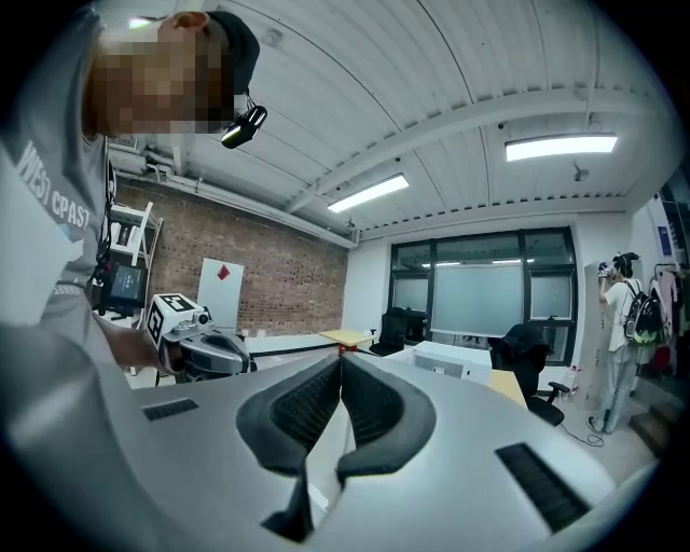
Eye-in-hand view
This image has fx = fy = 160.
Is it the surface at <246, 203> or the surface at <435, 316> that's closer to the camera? The surface at <246, 203>.
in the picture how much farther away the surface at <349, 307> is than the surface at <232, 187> 1.70 m.
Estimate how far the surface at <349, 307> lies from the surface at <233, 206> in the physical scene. 3.41 m.
